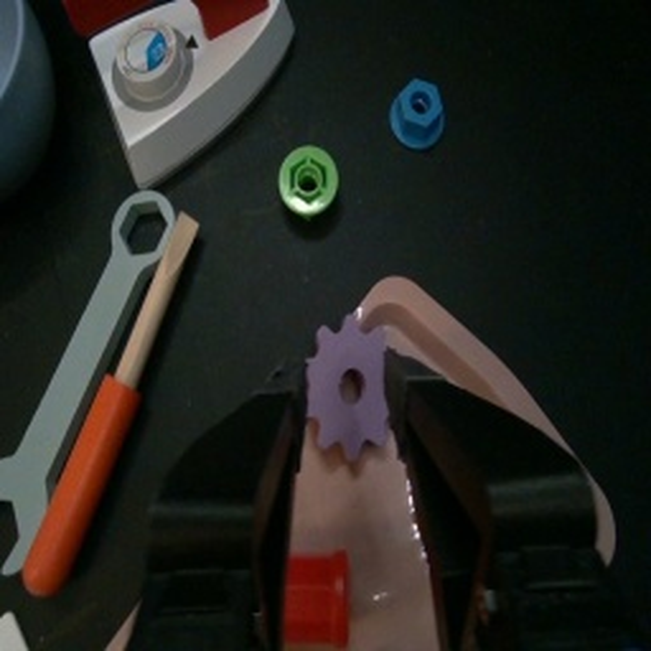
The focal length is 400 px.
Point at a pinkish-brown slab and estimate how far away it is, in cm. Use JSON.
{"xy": [484, 359], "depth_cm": 20.5}
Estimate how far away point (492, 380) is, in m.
0.20
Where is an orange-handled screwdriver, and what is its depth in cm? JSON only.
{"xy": [105, 471], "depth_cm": 18.7}
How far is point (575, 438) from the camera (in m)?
0.20
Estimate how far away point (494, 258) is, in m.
0.23
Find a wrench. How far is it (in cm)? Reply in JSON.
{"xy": [90, 385], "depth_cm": 19.9}
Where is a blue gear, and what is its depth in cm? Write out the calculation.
Position in the image: (415, 110)
Edge pixels: (390, 115), (443, 115)
Span in the image = 443 - 390 = 53 px
Actual span ≈ 3.2 cm
Distance from the camera = focal length * actual span / span in the image = 400 * 3.2 / 53 = 24.2 cm
